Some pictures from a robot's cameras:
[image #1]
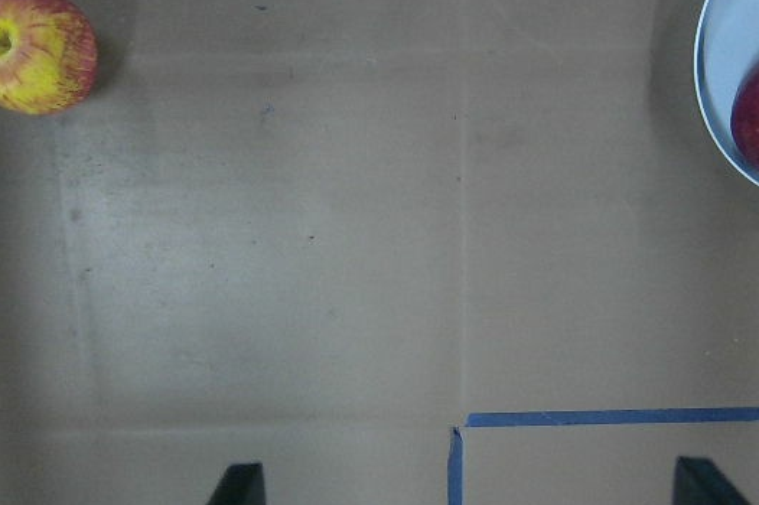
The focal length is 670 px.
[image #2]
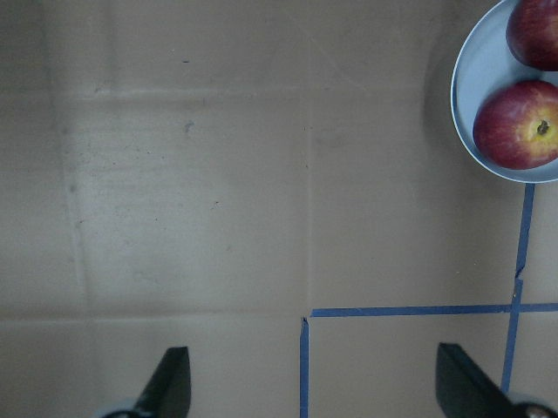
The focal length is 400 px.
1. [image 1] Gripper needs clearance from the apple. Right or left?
right
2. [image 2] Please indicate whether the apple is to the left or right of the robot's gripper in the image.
right
